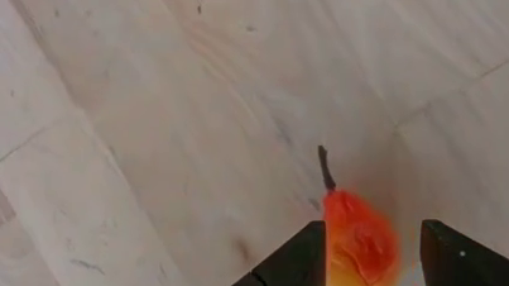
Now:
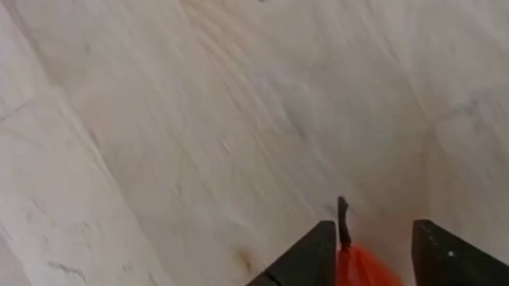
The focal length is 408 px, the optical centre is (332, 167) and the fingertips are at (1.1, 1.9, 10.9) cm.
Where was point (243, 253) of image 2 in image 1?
[240, 243]
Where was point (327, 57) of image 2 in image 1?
[306, 74]
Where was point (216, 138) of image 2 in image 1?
[216, 147]
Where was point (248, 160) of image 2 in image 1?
[242, 164]
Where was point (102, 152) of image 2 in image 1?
[119, 162]
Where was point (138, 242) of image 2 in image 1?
[149, 238]
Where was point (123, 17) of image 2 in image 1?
[136, 47]
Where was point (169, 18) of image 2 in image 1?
[174, 47]
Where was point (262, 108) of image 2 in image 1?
[253, 119]
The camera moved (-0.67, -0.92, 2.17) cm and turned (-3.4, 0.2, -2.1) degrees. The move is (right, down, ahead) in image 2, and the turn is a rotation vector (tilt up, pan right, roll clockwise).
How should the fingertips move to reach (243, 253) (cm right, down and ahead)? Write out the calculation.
Match in image 1: (240, 243)
Lens distortion: small
Corrected for the turn = (240, 243) rotated by (3.4, -0.2, 2.1) degrees = (237, 215)
Disparity in y = 215 − 253 = -38 px
Pixels from centre = 215 − 167 = 48 px
Depth = (focal length × move down − pixels from centre × move ahead) ÷ disparity = (408 × (-0.92) − 48 × 2.17) ÷ (-38) = (-375.36 − 104.16) ÷ (-38) = -479.52 ÷ (-38) = 12.6 cm
Right of the camera = (x − centre x) × depth ÷ focal length = (243 − 332) × 12.6 ÷ 408 = -2.7 cm
Down from the camera = (y − centre y) × depth ÷ focal length = (253 − 167) × 12.6 ÷ 408 = 2.7 cm
Offset = (right, down, depth) − fingertips = (-2.7, 2.7, 12.6) − (1.1, 1.9, 10.9) = (-3.8, 0.8, 1.7) cm
Between the fingers? maybe
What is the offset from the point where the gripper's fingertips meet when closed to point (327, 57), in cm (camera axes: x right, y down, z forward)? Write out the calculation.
Match in image 1: (306, 74)
Lens distortion: small
Corrected for the turn = (306, 74) rotated by (3.4, -0.2, 2.1) degrees = (308, 47)
Disparity in x = 308 − 327 = -19 px
Pixels from centre = 308 − 332 = -24 px
Depth = (focal length × move right − pixels from centre × move ahead) ÷ disparity = (408 × (-0.67) − (-24) × 2.17) ÷ (-19) = (-273.36 − (-52.08)) ÷ (-19) = -221.28 ÷ (-19) = 11.6 cm
Right of the camera = (x − centre x) × depth ÷ focal length = (327 − 332) × 11.6 ÷ 408 = -0.1 cm
Down from the camera = (y − centre y) × depth ÷ focal length = (57 − 167) × 11.6 ÷ 408 = -3.1 cm
Offset = (right, down, depth) − fingertips = (-0.1, -3.1, 11.6) − (1.1, 1.9, 10.9) = (-1.2, -5.0, 0.7) cm
Between the fingers? no
